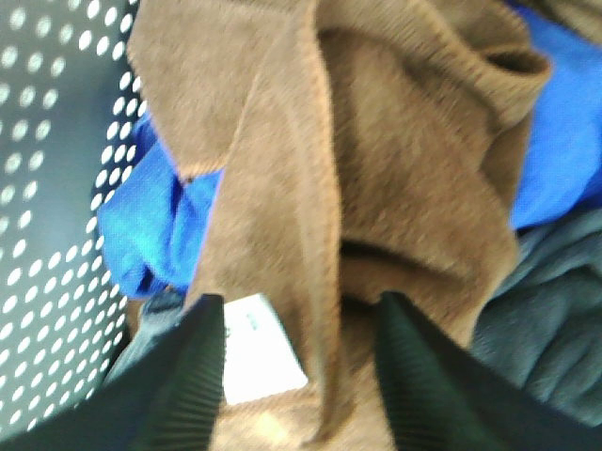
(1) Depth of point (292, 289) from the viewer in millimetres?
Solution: 140
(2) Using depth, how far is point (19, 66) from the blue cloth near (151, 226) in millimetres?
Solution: 76
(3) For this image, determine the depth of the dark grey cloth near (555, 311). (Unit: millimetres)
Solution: 178
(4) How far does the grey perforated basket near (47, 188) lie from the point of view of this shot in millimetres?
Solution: 161
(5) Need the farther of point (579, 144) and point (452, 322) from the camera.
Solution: point (579, 144)
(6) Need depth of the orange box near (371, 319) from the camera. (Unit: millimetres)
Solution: Not in the image
